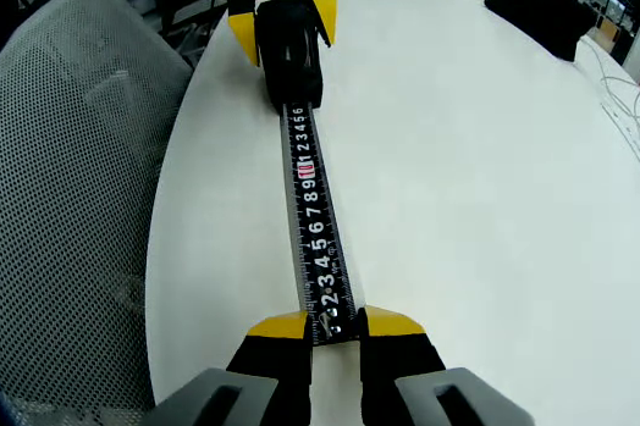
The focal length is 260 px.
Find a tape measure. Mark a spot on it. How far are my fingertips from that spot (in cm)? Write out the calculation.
Where the fingertips would meet: at (336, 309), depth ≈ 12.5 cm
Tape measure: at (323, 275), depth ≈ 12.7 cm
Ahead = object depth − fingertip depth = 12.7 − 12.5 = 0.2 cm
Right of the fingertips ≈ -0.7 cm
Down from the fingertips ≈ -1.9 cm
Total distance = √(ahead² + right² + down²) = √(0.2² + (-0.7)² + (-1.9)²) = 2.0 cm
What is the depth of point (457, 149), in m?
0.18
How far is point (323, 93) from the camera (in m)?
0.22
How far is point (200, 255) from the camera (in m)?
0.15
